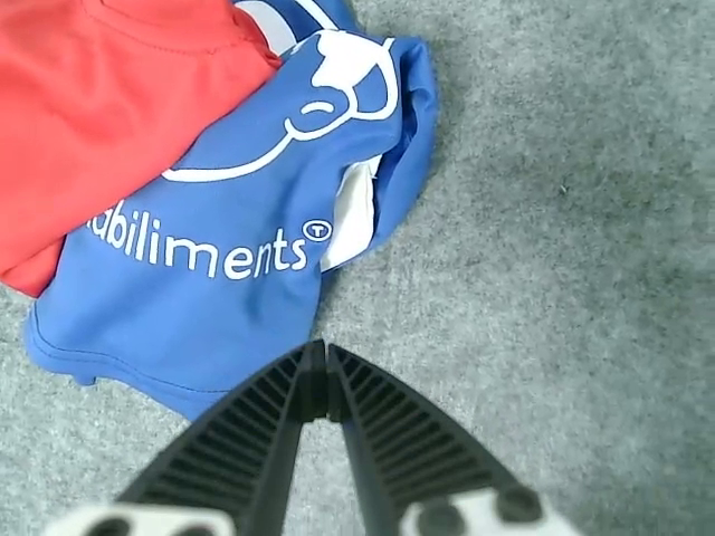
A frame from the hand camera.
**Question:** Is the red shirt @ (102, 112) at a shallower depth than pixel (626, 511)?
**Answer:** Yes.

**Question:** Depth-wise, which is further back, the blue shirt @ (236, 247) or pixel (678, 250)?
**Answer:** Pixel (678, 250).

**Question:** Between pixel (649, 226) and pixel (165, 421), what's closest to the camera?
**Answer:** Pixel (649, 226).

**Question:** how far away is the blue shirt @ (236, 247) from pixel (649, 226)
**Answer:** Roughly 19.1 centimetres.

